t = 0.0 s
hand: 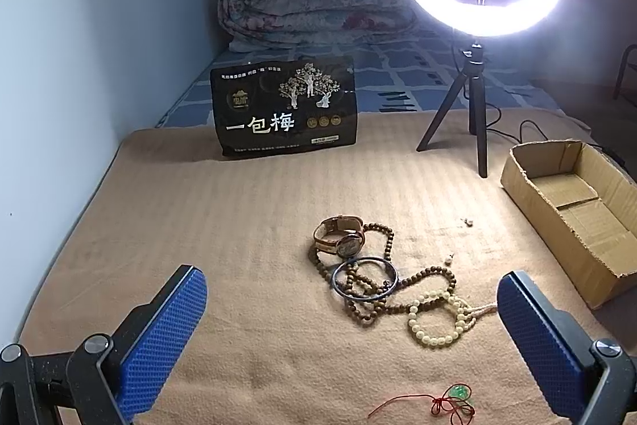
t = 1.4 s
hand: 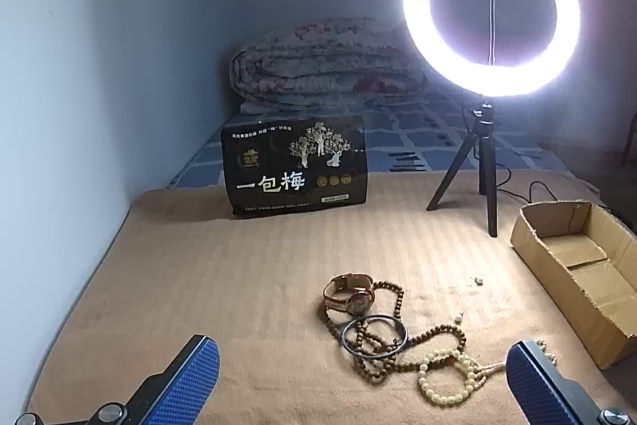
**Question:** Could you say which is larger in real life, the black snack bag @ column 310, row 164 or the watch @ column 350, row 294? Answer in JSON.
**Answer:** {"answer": "black snack bag"}

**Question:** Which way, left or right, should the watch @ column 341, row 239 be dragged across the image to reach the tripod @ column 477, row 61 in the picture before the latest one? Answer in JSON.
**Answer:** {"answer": "right"}

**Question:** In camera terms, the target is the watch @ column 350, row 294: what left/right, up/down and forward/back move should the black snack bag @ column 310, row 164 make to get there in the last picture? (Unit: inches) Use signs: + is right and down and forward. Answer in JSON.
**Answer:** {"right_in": 2.8, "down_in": 7.4, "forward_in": -5.1}

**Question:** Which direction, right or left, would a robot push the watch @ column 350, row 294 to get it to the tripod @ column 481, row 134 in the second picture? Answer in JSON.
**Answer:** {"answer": "right"}

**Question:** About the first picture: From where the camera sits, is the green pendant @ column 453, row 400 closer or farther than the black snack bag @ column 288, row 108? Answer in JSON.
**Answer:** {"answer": "closer"}

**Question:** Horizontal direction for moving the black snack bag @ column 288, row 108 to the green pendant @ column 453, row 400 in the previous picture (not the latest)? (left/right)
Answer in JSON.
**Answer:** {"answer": "right"}

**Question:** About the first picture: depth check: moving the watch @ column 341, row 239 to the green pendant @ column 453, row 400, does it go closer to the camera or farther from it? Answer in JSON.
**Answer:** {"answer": "closer"}

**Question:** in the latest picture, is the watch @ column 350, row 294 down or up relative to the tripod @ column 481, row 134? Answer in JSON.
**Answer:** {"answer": "down"}

